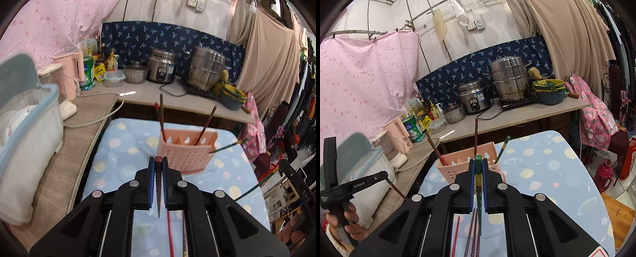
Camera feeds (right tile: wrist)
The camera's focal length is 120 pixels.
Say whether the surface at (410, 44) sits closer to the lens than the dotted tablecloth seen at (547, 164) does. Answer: No
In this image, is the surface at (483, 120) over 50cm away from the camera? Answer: Yes
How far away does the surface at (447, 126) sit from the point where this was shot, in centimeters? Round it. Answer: 100
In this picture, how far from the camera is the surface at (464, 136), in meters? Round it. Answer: 0.75
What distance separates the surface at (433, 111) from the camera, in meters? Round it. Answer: 1.13
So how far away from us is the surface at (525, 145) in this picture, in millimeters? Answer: 519
